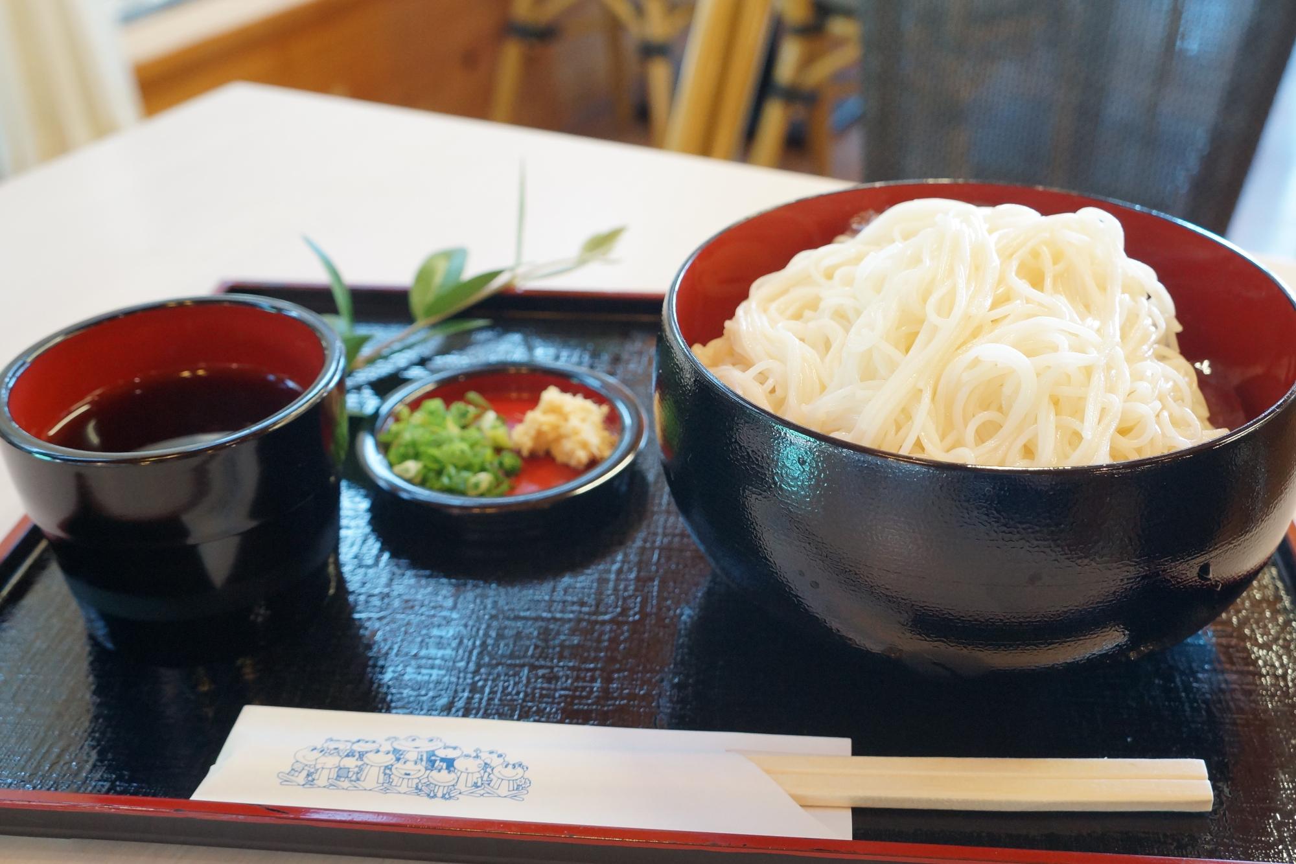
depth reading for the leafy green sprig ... 526 mm
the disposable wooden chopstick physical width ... 11 mm
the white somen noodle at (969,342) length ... 122 mm
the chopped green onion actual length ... 42 mm
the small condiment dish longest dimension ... 83 mm
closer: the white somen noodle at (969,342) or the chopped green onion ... The white somen noodle
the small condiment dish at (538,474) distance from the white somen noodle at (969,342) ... 142 mm
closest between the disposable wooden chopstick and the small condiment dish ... The disposable wooden chopstick
